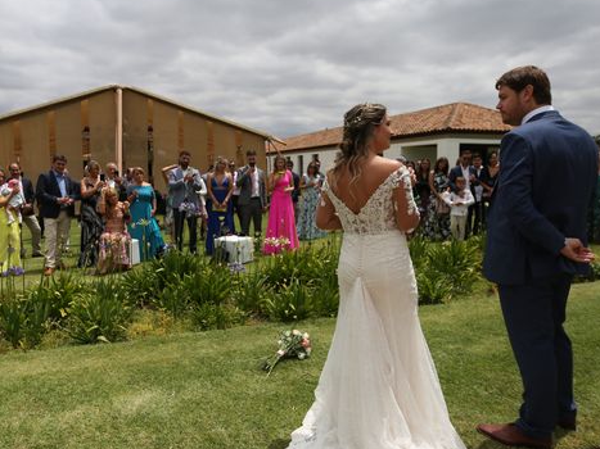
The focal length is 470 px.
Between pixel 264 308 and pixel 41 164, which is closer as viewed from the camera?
pixel 264 308

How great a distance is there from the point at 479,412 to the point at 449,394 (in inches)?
11.7

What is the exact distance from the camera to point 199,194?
386 inches

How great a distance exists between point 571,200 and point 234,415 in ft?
8.63

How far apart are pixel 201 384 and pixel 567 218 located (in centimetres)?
295

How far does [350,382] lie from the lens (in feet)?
9.32

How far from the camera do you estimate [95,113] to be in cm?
1391

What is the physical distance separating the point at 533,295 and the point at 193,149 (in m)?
13.6

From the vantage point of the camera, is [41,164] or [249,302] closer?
[249,302]

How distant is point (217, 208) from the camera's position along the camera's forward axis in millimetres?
9967

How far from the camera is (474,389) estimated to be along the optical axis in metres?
3.93

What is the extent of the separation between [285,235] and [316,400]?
6.97 metres

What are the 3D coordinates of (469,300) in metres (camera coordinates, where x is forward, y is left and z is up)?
(6.70, -2.33, -1.05)

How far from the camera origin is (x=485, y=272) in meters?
3.01

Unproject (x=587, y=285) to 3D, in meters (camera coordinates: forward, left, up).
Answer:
(7.41, -4.30, -0.91)

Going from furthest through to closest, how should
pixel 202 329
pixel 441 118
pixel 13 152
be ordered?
pixel 441 118, pixel 13 152, pixel 202 329

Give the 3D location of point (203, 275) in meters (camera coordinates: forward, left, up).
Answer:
(6.00, 1.25, -0.65)

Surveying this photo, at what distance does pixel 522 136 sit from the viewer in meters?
2.76

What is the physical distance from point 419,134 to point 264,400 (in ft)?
98.4

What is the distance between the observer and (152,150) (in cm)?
1487

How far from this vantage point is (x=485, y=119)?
3157cm

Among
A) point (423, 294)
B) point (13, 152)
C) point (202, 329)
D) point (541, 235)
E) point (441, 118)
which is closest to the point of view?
point (541, 235)
